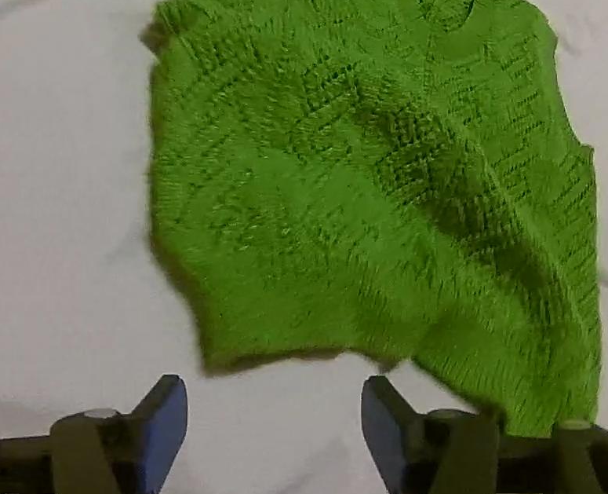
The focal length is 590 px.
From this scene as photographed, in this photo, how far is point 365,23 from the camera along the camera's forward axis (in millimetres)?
421

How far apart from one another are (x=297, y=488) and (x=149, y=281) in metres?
0.129

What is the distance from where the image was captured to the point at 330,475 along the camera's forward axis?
29.1 centimetres

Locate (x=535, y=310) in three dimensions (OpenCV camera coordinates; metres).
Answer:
(0.157, 0.043, 0.375)

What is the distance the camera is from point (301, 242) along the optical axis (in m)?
0.307

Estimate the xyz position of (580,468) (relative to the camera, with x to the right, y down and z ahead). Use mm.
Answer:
(42, 34, 78)

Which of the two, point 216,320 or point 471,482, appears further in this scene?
point 216,320

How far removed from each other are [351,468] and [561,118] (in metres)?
0.373

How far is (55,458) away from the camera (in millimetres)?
82

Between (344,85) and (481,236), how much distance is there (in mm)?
129

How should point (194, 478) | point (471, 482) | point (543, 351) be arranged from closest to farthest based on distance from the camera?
point (471, 482), point (194, 478), point (543, 351)

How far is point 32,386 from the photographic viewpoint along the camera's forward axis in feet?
0.787

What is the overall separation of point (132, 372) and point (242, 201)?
0.341 ft

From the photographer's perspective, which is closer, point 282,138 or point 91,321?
point 91,321

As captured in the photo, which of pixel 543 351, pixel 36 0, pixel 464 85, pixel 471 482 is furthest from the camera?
pixel 464 85

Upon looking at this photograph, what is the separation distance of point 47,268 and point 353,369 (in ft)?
0.561

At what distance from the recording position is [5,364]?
0.237 m

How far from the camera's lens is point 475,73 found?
470 mm

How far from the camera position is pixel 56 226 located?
0.270m

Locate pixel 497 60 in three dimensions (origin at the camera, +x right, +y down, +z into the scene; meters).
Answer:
(0.175, -0.166, 0.487)

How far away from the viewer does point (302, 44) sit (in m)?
0.346

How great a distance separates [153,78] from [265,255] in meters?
0.128

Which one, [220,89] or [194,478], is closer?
[194,478]
